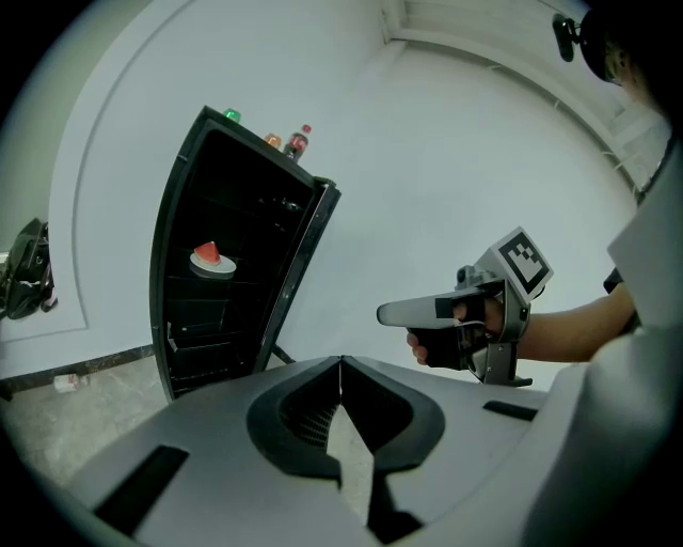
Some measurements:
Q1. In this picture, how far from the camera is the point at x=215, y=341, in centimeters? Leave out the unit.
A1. 61.7

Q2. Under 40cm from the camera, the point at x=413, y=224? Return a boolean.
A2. false

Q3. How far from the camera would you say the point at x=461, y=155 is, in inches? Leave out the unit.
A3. 23.7

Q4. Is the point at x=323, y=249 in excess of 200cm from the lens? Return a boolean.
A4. false

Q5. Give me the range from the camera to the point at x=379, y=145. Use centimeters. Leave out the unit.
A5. 73.0

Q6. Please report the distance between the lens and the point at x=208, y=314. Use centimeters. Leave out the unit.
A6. 65.1

